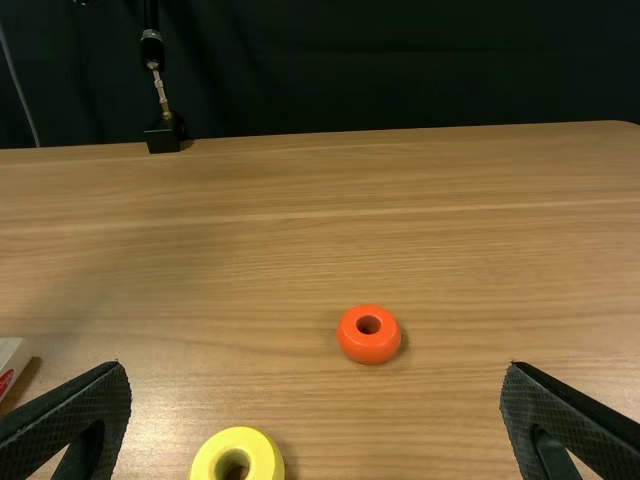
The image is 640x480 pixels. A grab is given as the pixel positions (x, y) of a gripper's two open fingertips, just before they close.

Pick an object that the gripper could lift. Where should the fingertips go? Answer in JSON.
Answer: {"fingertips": [[323, 337], [414, 344]]}

